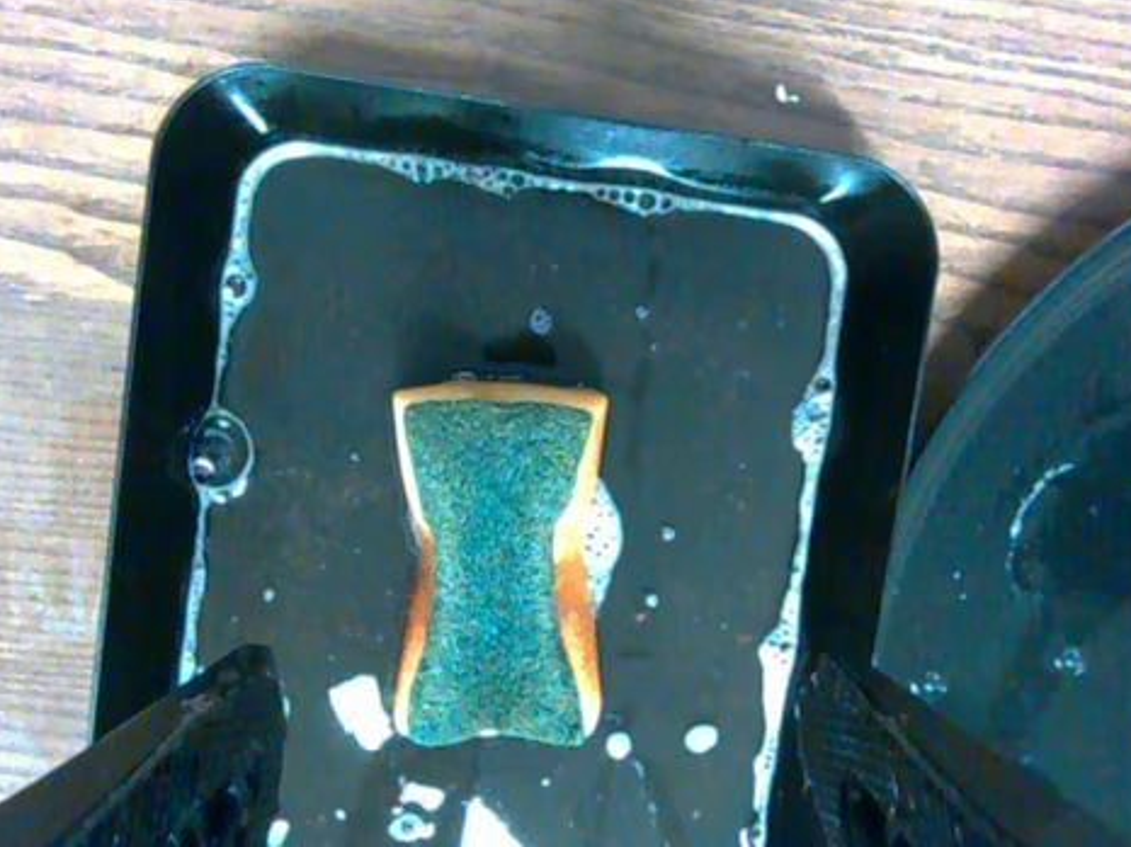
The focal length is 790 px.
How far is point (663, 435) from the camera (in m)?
0.223
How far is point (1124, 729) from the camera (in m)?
0.237
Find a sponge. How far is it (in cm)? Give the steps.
Location: (501, 564)
Edges: (501, 382), (501, 736)
Size in the image = 736 - 382 = 354 px
Real size ≈ 8.9 cm
Depth = focal length * real size / size in the image = 790 * 8.9 / 354 = 19.9 cm
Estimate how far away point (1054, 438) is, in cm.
22.3
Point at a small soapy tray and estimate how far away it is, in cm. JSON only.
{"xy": [149, 411], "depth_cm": 18.7}
